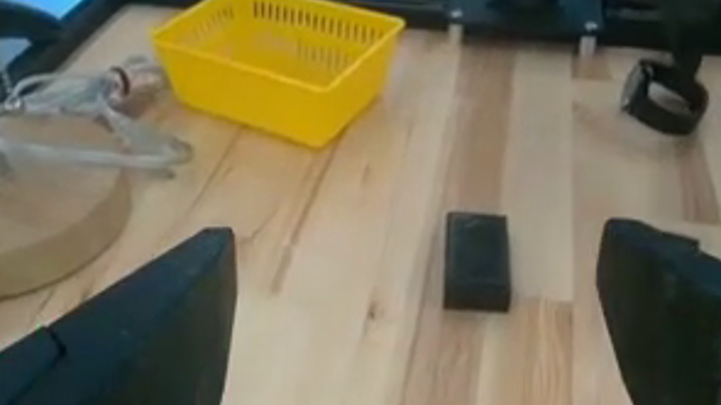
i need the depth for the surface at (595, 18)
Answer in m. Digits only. 0.635
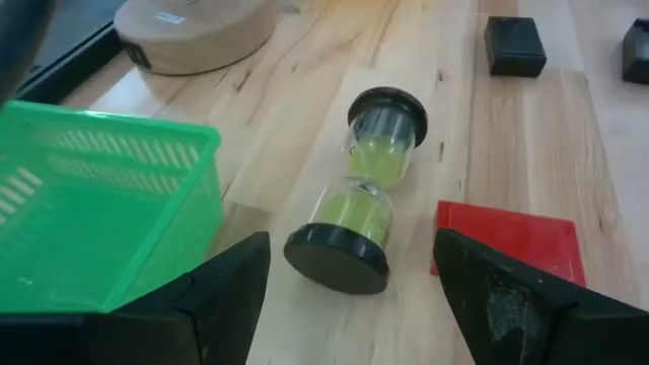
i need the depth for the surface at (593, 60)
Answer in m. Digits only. 0.251
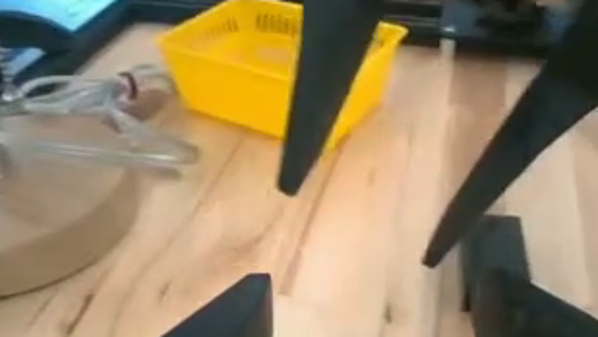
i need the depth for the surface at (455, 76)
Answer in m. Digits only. 0.524
